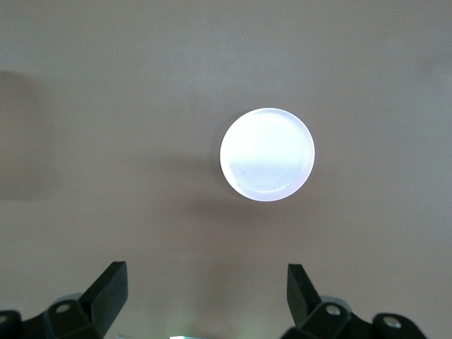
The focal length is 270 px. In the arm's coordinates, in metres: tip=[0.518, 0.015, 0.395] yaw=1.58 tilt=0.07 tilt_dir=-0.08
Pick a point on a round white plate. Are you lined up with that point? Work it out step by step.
Round white plate: pixel (267, 152)
Spot straight below the gripper: (221, 164)
Error right in the picture ≈ 0.091 m
Error up in the picture ≈ 0.022 m
Picture right, in the arm's axes = (cos(yaw), sin(yaw)) = (cos(1.58), sin(1.58)) = (-0.009, 1.000)
Picture up, in the arm's axes = (-sin(yaw), cos(yaw)) = (-1.000, -0.009)
Move = error right * picture right + error up * picture up = 0.091 * (-0.009, 1.000) + 0.022 * (-1.000, -0.009) = (-0.023, 0.091) m
Goal = tip + move = (0.518, 0.015) + (-0.023, 0.091) = (0.495, 0.106) m
Distance to move = sqrt((-0.023)^2 + 0.091^2) = 0.094 m
Lined up (within 0.02 m)? 0.094 >= 0.02, so no
